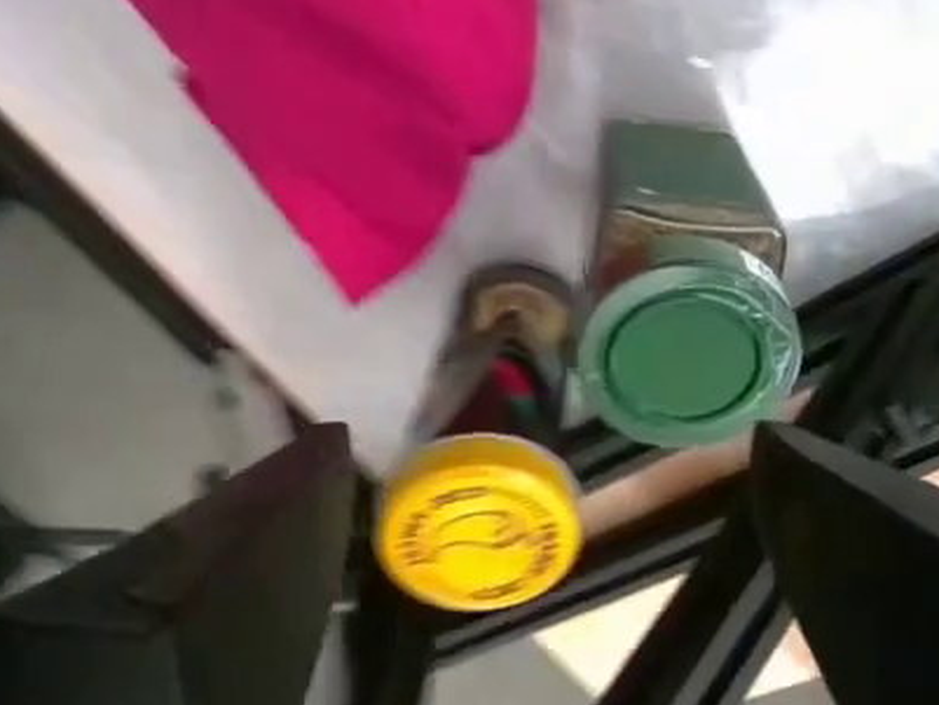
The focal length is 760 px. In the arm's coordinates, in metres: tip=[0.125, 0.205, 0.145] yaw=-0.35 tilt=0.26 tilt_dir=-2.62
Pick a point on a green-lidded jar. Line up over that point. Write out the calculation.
Green-lidded jar: at (687, 345)
Where the gripper would land: (595, 154)
Error right in the picture ≈ 0.022 m
Error up in the picture ≈ -0.011 m
Picture right, in the arm's axes = (cos(yaw), sin(yaw)) = (cos(-0.35), sin(-0.35)) = (0.939, -0.343)
Picture up, in the arm's axes = (-sin(yaw), cos(yaw)) = (0.343, 0.939)
Move = error right × picture right + error up × picture up = 0.022 × (0.939, -0.343) + (-0.011) × (0.343, 0.939) = (0.017, -0.018) m
New position = tip + move = (0.125, 0.205) + (0.017, -0.018) = (0.142, 0.187) m
Length of the move = √(0.017² + (-0.018)²) = 0.025 m
Lined up to begin with (within 0.02 m)? 0.025 ≥ 0.02, so no
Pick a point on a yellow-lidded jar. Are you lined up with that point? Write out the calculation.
Yellow-lidded jar: at (476, 521)
Where the gripper would land: (595, 154)
Error right in the picture ≈ -0.020 m
Error up in the picture ≈ -0.063 m
Picture right, in the arm's axes = (cos(yaw), sin(yaw)) = (cos(-0.35), sin(-0.35)) = (0.939, -0.343)
Picture up, in the arm's axes = (-sin(yaw), cos(yaw)) = (0.343, 0.939)
Move = error right × picture right + error up × picture up = -0.020 × (0.939, -0.343) + (-0.063) × (0.343, 0.939) = (-0.040, -0.052) m
New position = tip + move = (0.125, 0.205) + (-0.040, -0.052) = (0.085, 0.153) m
Length of the move = √((-0.040)² + (-0.052)²) = 0.066 m
Lined up (within 0.02 m)? 0.066 ≥ 0.02, so no
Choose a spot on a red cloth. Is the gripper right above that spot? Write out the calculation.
Red cloth: at (357, 64)
Where the gripper would land: (595, 154)
Error right in the picture ≈ -0.058 m
Error up in the picture ≈ 0.030 m
Picture right, in the arm's axes = (cos(yaw), sin(yaw)) = (cos(-0.35), sin(-0.35)) = (0.939, -0.343)
Picture up, in the arm's axes = (-sin(yaw), cos(yaw)) = (0.343, 0.939)
Move = error right × picture right + error up × picture up = -0.058 × (0.939, -0.343) + 0.030 × (0.343, 0.939) = (-0.044, 0.048) m
New position = tip + move = (0.125, 0.205) + (-0.044, 0.048) = (0.081, 0.253) m
Length of the move = √((-0.044)² + 0.048²) = 0.065 m
Lined up (within 0.02 m)? 0.065 ≥ 0.02, so no
